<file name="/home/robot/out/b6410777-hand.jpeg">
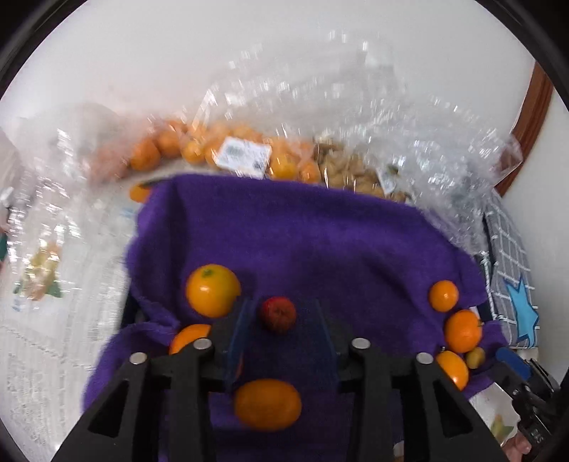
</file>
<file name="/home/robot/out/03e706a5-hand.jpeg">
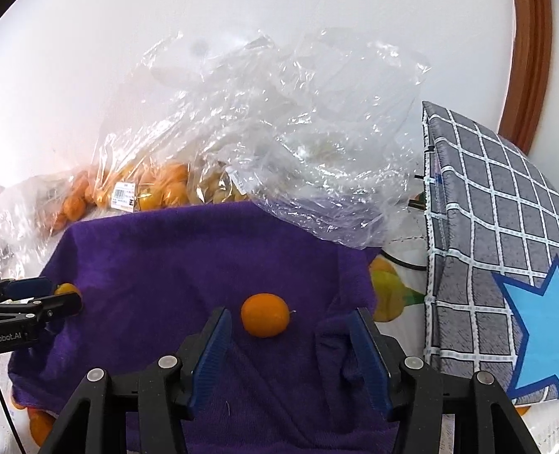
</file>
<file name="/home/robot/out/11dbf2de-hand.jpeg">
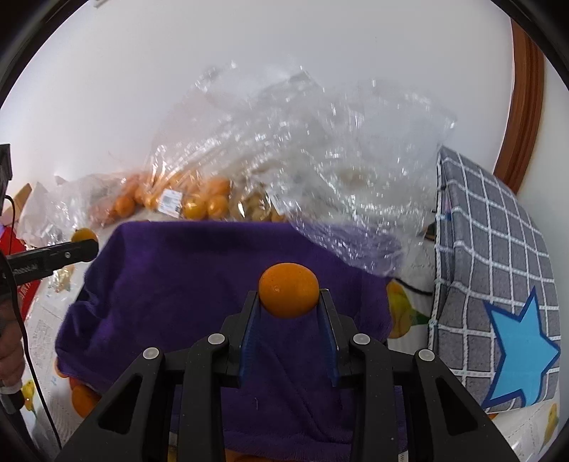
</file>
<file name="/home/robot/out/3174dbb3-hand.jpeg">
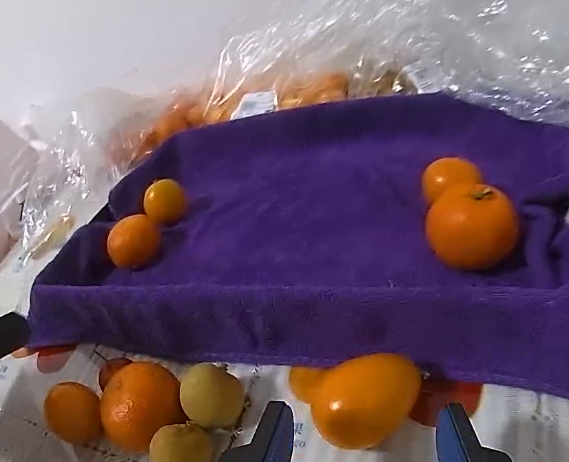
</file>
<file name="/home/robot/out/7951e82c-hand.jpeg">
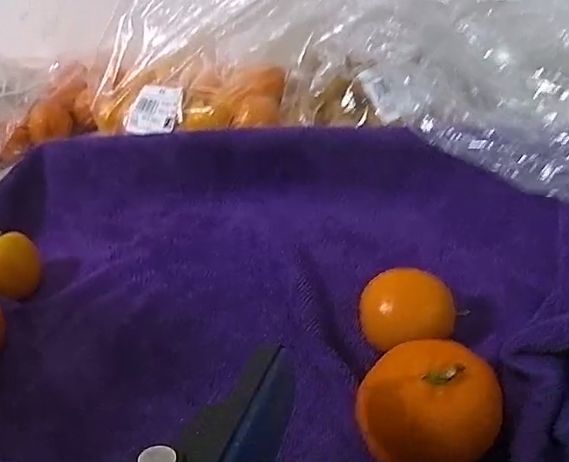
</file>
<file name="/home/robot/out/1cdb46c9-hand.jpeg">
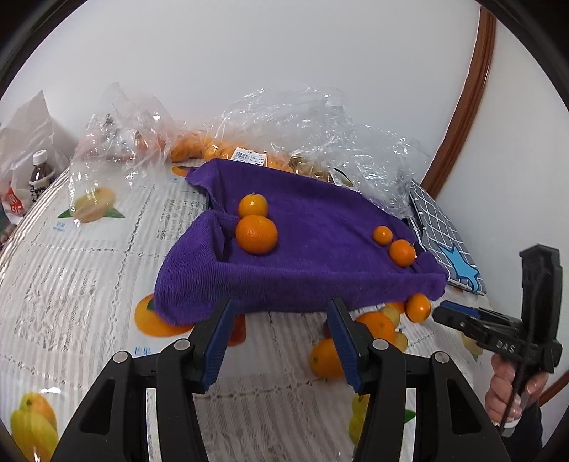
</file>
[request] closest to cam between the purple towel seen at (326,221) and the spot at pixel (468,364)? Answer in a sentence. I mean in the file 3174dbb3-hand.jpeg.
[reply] It's the spot at pixel (468,364).
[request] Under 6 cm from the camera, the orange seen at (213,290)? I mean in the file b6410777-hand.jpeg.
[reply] no
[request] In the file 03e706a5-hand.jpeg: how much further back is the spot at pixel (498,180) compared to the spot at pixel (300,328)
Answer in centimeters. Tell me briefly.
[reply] Roughly 2.7 cm farther from the camera.
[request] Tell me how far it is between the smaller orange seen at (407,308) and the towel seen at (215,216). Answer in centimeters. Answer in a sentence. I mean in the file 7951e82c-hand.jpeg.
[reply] That's roughly 13.9 cm.
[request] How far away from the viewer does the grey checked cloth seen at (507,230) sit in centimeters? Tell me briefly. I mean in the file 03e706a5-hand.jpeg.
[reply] Approximately 18.0 cm.
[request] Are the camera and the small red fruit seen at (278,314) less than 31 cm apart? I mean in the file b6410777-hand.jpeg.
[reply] yes
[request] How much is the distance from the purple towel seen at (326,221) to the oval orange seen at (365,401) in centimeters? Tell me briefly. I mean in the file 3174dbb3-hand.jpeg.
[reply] Approximately 13.7 cm.
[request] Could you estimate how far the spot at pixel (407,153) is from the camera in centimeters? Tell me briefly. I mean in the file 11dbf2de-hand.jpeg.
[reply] Roughly 16.2 cm.
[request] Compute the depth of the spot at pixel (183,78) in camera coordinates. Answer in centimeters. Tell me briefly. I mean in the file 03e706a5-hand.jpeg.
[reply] Depth: 27.8 cm.
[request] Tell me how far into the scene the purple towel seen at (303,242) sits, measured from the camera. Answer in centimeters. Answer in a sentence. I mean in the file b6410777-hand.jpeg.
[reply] It's 19.3 cm away.
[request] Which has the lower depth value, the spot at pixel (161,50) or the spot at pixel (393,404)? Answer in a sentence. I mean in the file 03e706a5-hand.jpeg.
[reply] It's the spot at pixel (393,404).
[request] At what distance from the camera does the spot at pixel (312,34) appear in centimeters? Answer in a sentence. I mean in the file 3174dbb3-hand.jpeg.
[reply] The camera is 41.6 cm from the spot at pixel (312,34).
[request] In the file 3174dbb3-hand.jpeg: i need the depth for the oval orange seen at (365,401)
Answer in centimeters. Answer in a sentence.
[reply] It's roughly 13.0 cm from the lens.
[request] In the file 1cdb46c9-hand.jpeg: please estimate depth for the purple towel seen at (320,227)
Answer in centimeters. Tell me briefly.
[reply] Somewhere near 29.6 cm.
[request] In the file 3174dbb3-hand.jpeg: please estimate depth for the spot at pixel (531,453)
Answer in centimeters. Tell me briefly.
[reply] 11.2 cm from the camera.
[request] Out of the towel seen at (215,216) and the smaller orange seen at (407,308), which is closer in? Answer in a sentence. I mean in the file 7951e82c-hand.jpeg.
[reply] It looks like the smaller orange is nearer.
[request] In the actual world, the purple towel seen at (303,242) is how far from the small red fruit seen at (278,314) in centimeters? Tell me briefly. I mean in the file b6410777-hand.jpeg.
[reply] About 7.9 cm.
